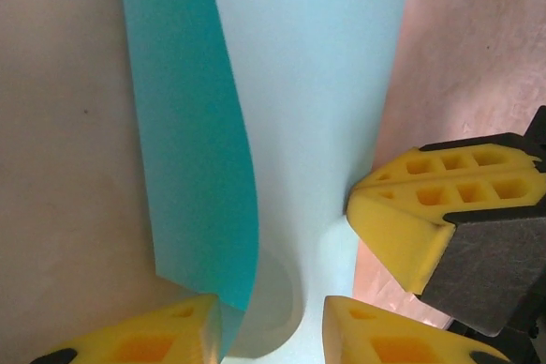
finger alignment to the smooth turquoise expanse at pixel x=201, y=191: 1.7 cm to the left, 3.1 cm up
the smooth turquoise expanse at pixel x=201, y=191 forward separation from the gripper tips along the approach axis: 0.7 cm
